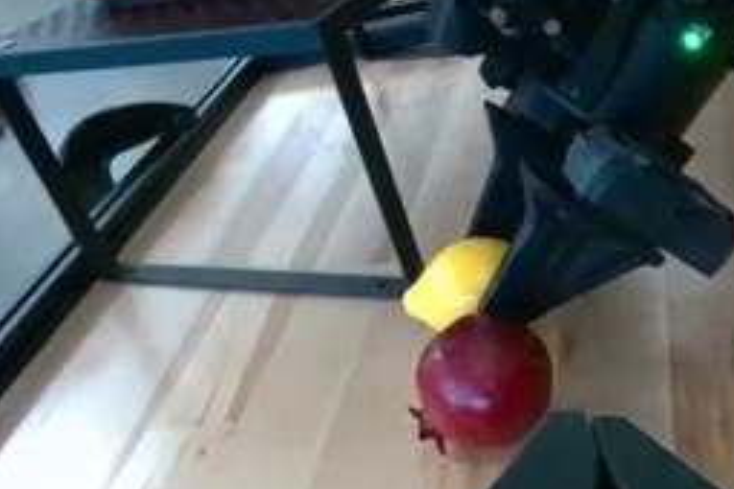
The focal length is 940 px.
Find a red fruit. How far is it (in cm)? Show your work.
Location: (485, 363)
Opposite edges: (415, 384), (551, 384)
Size in the image = 551 - 415 = 136 px
Actual size: about 4.7 cm
Depth = focal length * actual size / size in the image = 940 * 4.7 / 136 = 32.5 cm
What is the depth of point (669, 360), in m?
0.359
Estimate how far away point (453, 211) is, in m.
0.506
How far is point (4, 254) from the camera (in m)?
2.754
